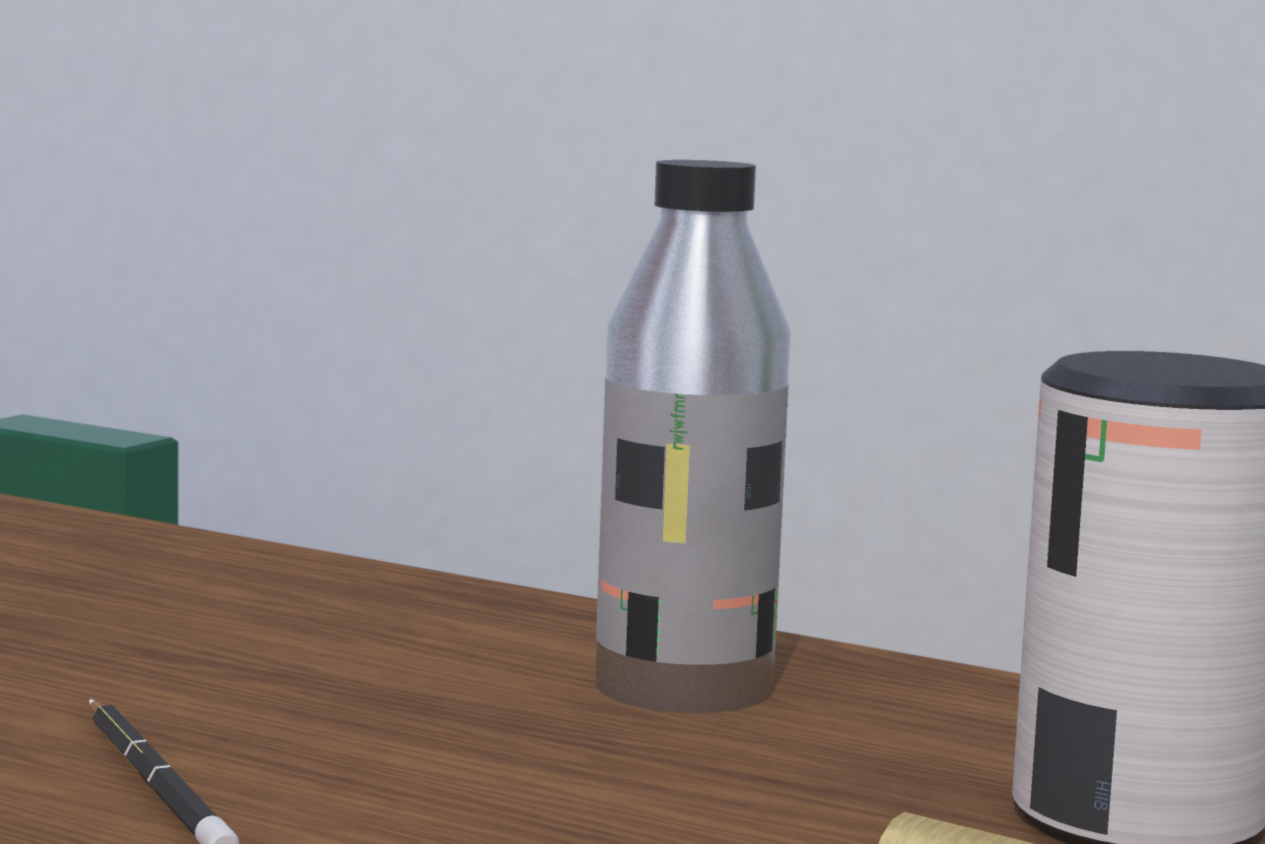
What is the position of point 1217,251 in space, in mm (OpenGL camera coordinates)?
(791, 231, -3125)

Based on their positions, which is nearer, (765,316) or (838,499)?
(765,316)

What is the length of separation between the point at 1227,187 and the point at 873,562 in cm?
70.3

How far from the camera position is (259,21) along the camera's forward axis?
3.148 metres

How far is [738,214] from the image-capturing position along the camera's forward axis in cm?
68.6

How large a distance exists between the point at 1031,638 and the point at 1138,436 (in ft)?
0.216

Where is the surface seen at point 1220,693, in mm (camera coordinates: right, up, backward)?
(146, -68, -575)

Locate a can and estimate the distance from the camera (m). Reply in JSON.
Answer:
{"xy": [1145, 603], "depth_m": 0.570}

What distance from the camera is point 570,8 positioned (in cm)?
312.0

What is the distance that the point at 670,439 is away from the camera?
0.679 m

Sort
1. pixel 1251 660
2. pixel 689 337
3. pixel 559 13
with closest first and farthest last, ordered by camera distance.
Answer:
pixel 1251 660 < pixel 689 337 < pixel 559 13

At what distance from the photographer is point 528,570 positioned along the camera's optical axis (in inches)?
128.43

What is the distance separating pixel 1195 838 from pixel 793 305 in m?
2.607

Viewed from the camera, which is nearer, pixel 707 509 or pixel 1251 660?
pixel 1251 660

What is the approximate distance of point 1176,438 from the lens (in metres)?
0.562

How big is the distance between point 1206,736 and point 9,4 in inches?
112.19

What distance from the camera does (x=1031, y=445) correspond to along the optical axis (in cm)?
318.7

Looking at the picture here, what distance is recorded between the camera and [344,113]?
3.164 meters
